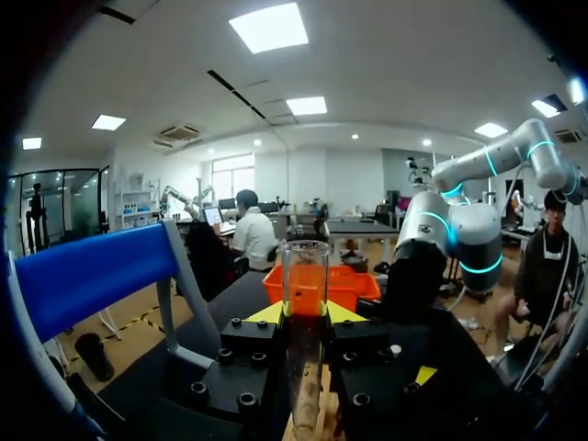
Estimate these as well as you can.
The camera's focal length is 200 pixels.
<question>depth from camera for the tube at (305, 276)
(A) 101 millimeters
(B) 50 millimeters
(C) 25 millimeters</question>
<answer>(A)</answer>
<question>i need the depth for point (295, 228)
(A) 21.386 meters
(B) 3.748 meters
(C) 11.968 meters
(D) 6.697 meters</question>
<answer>(B)</answer>
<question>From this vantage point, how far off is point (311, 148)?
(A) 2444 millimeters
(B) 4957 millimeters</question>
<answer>(B)</answer>
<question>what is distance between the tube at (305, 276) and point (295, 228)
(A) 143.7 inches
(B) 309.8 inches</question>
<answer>(A)</answer>
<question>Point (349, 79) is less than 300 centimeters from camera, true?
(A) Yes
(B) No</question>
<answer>(A)</answer>
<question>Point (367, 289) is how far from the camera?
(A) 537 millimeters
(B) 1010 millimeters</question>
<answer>(A)</answer>
